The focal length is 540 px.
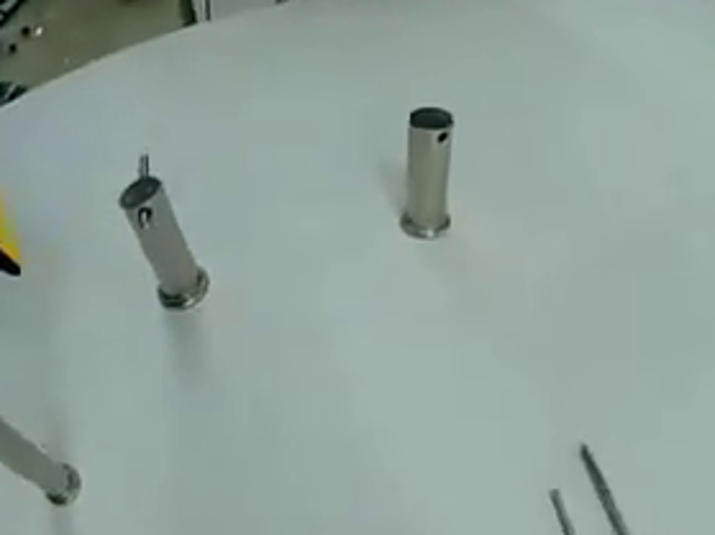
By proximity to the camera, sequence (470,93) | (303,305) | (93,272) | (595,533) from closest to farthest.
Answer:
1. (595,533)
2. (303,305)
3. (93,272)
4. (470,93)

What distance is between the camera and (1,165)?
0.37 m

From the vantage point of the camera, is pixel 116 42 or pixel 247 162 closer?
pixel 247 162

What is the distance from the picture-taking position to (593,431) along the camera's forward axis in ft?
0.62

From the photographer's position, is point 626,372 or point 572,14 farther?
point 572,14

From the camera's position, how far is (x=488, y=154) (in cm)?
31.1

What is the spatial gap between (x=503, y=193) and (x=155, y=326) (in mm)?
191

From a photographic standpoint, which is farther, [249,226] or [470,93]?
[470,93]

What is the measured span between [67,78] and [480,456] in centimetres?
51.3

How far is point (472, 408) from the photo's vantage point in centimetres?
20.2

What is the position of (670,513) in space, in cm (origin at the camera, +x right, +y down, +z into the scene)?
(11.6, 8.9, 16.3)

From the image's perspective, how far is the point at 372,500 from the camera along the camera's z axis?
7.09 inches

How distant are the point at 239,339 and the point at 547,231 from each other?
0.522 feet

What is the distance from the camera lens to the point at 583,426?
0.630 ft

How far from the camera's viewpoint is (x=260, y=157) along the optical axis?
32.4cm

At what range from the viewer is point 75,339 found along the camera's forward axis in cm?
24.3

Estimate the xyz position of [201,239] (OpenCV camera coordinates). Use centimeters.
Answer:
(-8.2, -1.7, 27.9)

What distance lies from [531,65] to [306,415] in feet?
1.07

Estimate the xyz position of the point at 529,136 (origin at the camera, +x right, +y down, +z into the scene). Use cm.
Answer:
(10.4, -8.5, 32.4)

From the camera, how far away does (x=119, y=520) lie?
0.18 m

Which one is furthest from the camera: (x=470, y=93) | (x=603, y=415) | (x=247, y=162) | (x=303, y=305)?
(x=470, y=93)

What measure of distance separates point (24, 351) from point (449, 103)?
296mm

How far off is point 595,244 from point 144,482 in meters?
0.24
